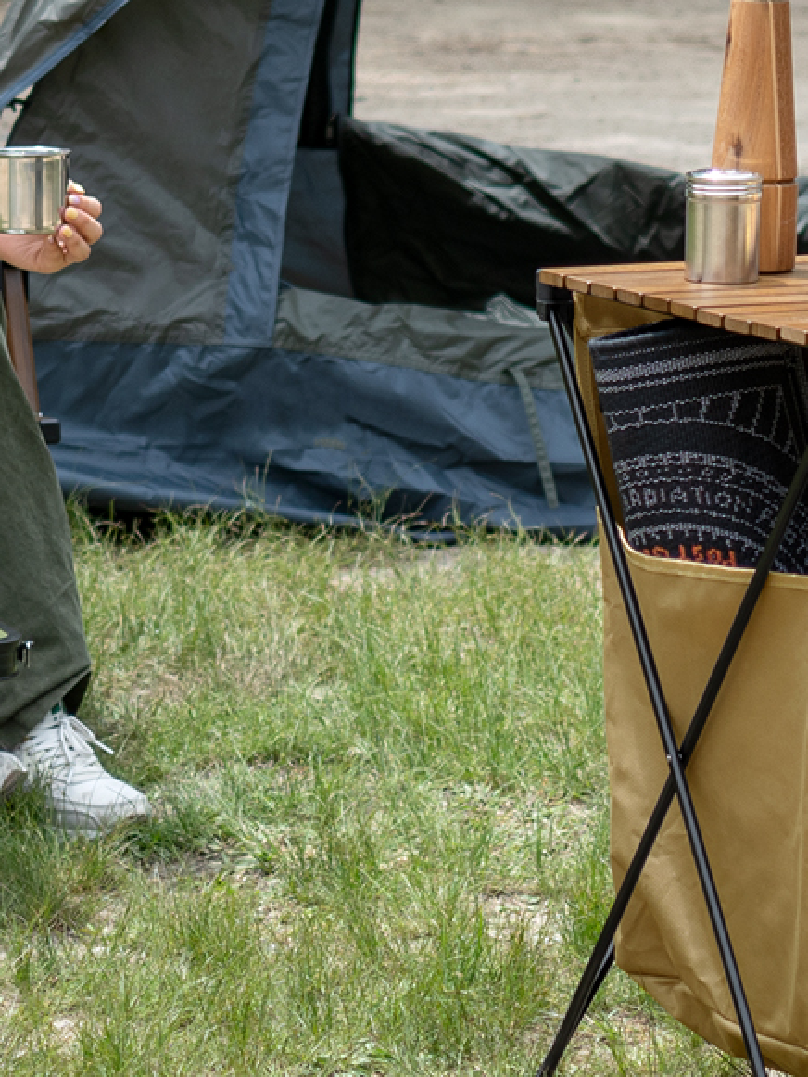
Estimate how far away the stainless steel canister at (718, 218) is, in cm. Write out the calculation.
Opposite edges: (724, 168), (721, 284)
True size ≈ 9.7 cm
Size in pixels = √((724 − 721)² + (284 − 168)²) = 116 px
Focal length ≈ 5240 px
Distance from the camera = focal length × true size / size in pixels = 5240 × 9.7 / 116 = 438.2 cm
